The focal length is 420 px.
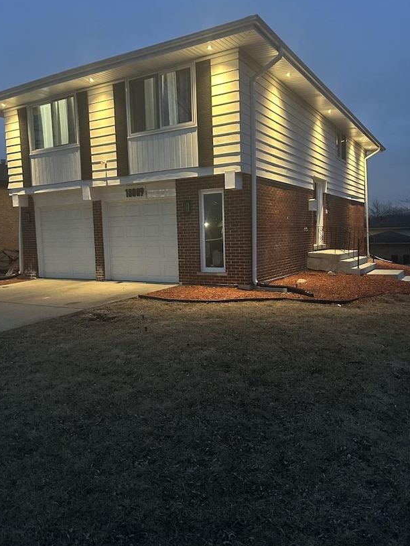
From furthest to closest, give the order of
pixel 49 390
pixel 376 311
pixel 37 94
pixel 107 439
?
pixel 37 94 > pixel 376 311 > pixel 49 390 > pixel 107 439

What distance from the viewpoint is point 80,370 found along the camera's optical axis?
14.4ft

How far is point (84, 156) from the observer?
10959 millimetres

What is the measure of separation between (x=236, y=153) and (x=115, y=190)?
375 centimetres

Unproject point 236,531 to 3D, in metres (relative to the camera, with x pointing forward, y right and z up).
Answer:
(2.05, 0.15, -1.26)

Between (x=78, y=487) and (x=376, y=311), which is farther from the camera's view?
(x=376, y=311)

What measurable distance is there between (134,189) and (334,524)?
31.0ft

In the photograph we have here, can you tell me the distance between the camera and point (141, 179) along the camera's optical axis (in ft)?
33.3

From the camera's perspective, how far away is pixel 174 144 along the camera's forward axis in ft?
31.2

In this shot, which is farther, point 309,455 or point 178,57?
point 178,57

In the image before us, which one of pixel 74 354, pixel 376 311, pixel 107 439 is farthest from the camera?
pixel 376 311

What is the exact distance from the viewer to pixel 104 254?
1143 cm

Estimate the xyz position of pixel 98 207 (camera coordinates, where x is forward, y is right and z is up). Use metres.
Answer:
(11.25, -2.87, 1.76)

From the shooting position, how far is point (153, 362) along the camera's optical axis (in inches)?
181

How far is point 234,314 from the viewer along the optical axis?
6918 millimetres

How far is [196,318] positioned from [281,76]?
6.85 metres

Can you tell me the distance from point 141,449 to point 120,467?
23cm

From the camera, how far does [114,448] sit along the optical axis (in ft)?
9.30

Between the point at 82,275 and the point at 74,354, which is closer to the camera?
the point at 74,354

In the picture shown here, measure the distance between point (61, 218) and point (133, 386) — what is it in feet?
31.0

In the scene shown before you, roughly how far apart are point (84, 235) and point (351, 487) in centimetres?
1067

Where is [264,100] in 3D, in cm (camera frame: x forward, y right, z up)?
(982, 141, 406)

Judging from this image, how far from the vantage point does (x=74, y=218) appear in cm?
1204
